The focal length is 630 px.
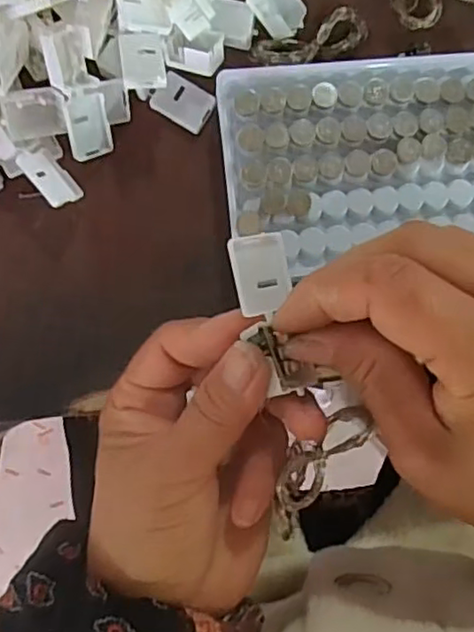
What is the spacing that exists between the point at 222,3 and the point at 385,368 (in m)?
0.19

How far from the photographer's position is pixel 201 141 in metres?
0.30

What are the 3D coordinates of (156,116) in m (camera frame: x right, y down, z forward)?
(-0.038, -0.095, 0.300)

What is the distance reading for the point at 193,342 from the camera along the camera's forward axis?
22.8 centimetres

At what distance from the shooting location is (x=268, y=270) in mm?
217

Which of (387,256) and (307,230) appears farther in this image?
(307,230)

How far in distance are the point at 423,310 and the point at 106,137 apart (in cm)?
18.6

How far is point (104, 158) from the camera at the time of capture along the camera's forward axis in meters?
0.30

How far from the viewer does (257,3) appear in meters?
0.29

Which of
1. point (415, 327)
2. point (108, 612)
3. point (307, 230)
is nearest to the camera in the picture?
point (415, 327)

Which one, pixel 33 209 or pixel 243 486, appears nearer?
pixel 243 486

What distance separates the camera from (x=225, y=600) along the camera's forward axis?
0.778 ft

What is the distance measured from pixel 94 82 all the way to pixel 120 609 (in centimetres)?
21.5

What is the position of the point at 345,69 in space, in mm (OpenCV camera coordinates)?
(50, -114, 287)

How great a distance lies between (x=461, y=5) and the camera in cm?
30.1

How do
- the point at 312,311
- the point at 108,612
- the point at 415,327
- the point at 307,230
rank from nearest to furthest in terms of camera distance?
the point at 415,327 < the point at 312,311 < the point at 108,612 < the point at 307,230

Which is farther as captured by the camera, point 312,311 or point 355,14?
point 355,14

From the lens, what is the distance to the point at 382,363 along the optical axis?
0.20m

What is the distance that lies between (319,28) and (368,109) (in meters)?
0.05

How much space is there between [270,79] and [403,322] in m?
0.16

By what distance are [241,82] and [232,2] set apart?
40mm

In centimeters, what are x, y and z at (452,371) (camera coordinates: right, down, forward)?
(5.8, 1.5, 16.8)

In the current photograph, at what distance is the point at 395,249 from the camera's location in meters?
0.19
